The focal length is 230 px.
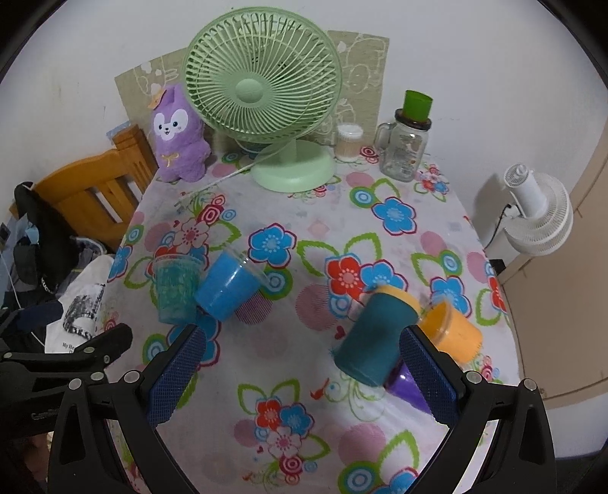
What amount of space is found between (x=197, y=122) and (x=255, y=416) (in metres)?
0.506

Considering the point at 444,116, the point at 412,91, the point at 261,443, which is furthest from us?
the point at 444,116

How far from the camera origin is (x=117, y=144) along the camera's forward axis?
37.9cm

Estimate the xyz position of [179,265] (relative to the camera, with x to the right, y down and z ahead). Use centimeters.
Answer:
(-15.7, 0.7, 26.9)

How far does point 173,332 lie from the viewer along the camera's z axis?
28.5cm

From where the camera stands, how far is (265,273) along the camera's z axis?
331 mm

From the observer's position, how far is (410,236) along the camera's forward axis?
0.362 metres

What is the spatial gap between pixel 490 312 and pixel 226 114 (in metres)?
0.496

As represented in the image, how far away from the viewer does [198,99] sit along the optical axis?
0.805ft

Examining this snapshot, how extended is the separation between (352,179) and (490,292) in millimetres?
337

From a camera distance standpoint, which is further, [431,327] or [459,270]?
[459,270]

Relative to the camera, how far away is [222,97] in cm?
23.2

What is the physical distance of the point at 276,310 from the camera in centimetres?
30.2

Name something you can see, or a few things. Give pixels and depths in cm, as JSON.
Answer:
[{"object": "orange cup", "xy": [452, 334], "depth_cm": 20.9}, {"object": "dark teal cup", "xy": [374, 338], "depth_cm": 22.7}]

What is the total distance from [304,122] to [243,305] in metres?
0.265

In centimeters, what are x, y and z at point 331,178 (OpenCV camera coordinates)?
(5.8, -16.1, 44.0)

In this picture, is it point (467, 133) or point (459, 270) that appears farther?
point (467, 133)

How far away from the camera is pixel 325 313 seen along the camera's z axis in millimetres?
299
